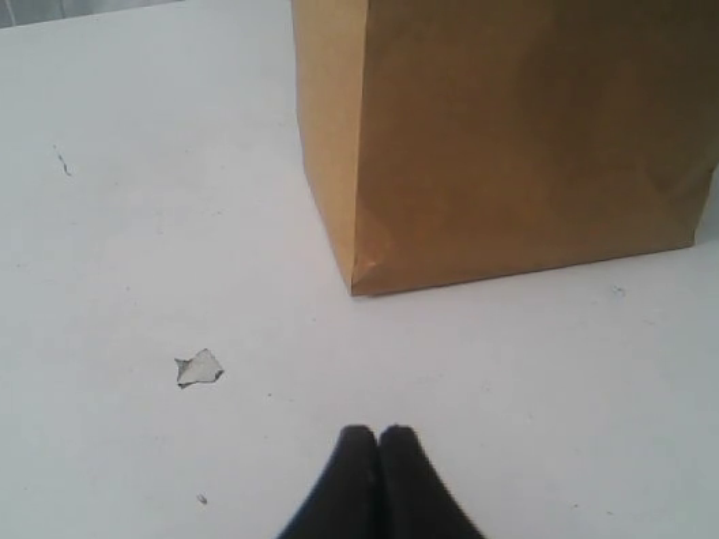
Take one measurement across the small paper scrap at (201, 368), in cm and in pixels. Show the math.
Real size ≈ 2.0 cm
Endpoints: (177, 376), (220, 362)
Apparent size = √((220 - 177)² + (376 - 362)²) = 45 px
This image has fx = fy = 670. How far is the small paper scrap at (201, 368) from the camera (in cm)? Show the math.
Distance from the camera = focal length · real size / apparent size = 670 · 2.0 / 45 = 29.8 cm
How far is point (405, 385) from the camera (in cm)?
30.2
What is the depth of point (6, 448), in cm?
27.1
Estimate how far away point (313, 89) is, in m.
0.347
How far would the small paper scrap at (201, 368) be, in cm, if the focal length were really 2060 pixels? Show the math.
Distance from the camera = focal length · real size / apparent size = 2060 · 2.0 / 45 = 91.6 cm
